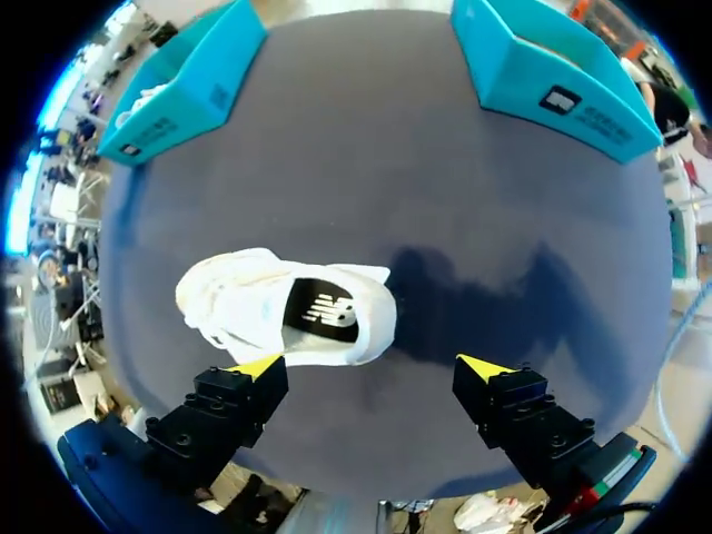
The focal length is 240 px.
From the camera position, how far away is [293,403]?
10.89 inches

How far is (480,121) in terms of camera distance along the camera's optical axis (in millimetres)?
249

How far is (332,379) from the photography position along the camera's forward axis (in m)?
0.271

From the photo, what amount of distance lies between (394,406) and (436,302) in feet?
0.476

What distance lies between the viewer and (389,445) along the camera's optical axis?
0.266 metres

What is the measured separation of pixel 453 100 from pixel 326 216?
24.6 centimetres

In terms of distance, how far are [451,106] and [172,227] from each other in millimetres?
480

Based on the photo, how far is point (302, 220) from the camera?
0.271 meters

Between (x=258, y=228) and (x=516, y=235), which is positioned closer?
(x=516, y=235)

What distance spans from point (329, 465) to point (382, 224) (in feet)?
1.207

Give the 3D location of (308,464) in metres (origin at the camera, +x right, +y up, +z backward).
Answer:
(-0.102, -0.310, -0.277)

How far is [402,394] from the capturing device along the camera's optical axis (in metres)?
0.264

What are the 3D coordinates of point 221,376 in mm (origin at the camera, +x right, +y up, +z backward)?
(-59, -41, -73)

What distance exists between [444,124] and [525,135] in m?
0.130

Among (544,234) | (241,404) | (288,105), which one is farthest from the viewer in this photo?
(288,105)

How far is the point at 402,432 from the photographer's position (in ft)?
0.867

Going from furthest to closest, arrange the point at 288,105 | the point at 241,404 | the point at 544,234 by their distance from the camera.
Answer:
1. the point at 288,105
2. the point at 544,234
3. the point at 241,404

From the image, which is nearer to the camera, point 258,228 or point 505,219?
point 505,219

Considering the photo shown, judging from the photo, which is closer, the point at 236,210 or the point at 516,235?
the point at 516,235

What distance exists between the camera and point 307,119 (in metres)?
0.268

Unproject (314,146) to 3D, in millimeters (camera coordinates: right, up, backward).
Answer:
(-75, 166, -268)

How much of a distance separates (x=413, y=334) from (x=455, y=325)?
0.051 m

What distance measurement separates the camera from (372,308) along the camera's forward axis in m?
0.159
